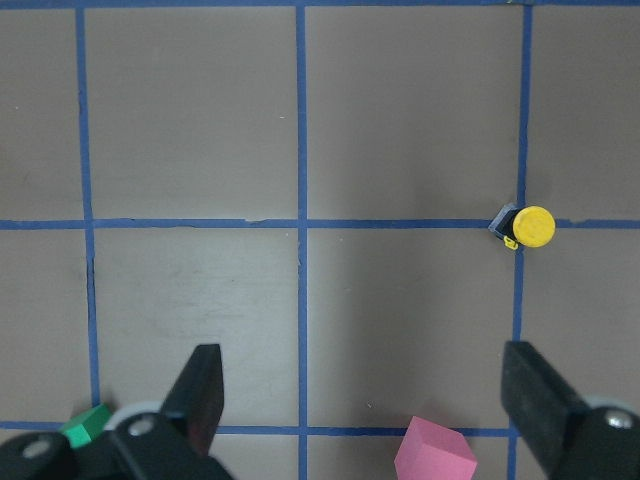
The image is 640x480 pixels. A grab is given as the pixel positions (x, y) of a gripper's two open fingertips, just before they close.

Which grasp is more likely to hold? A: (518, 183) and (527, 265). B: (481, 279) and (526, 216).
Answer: A

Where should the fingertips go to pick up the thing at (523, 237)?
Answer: [[517, 254], [527, 195]]

